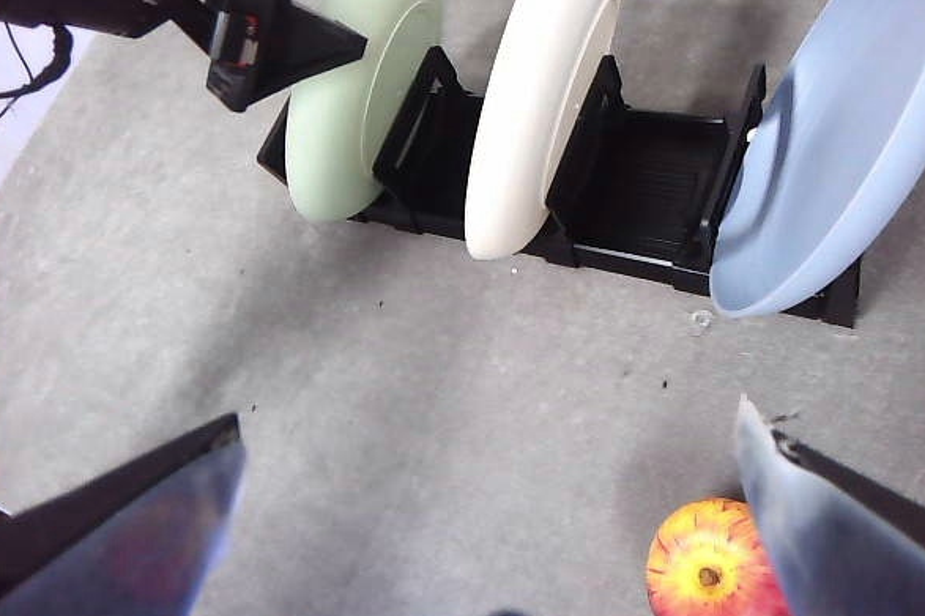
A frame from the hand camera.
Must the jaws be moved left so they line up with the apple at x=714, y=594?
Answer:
No
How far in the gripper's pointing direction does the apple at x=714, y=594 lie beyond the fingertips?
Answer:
125 millimetres
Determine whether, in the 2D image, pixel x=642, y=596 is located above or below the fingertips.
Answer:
Below
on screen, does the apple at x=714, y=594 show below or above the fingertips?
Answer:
Below
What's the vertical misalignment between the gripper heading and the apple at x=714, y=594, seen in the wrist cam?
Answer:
Down by 159 millimetres
